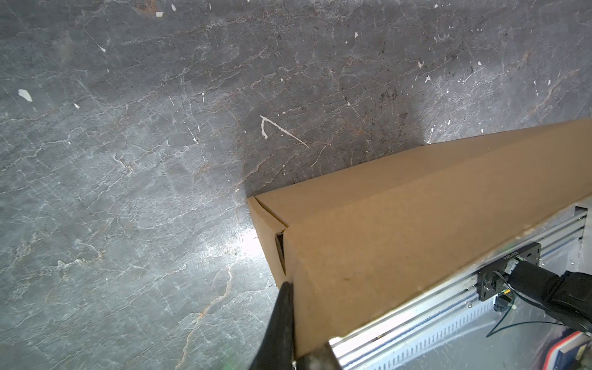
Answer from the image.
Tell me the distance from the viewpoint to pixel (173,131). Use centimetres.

Close to 21.6 centimetres.

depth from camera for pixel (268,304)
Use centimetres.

28.8 centimetres.

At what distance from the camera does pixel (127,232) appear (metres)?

0.219 metres from the camera.

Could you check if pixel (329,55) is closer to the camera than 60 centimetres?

Yes

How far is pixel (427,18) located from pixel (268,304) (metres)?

It comes to 0.436 metres.

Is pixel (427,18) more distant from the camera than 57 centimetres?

No

